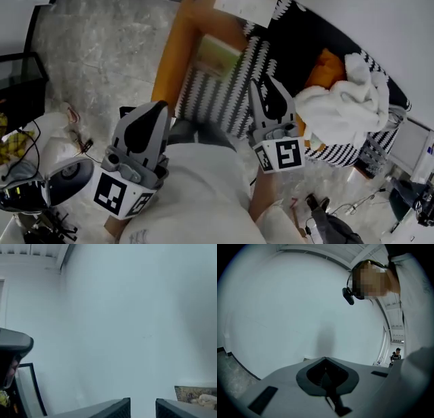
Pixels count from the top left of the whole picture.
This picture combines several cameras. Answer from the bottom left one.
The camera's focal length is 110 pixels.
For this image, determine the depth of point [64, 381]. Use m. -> Roughly 1.809 m from the viewpoint.
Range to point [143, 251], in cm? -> Its depth is about 54.8 cm.
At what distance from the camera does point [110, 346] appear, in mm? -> Point [110, 346] sits about 811 mm away.
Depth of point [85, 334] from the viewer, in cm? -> Estimated at 122.8 cm.
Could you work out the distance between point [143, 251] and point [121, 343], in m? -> I get 0.539 m.
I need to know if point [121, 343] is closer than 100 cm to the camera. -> yes
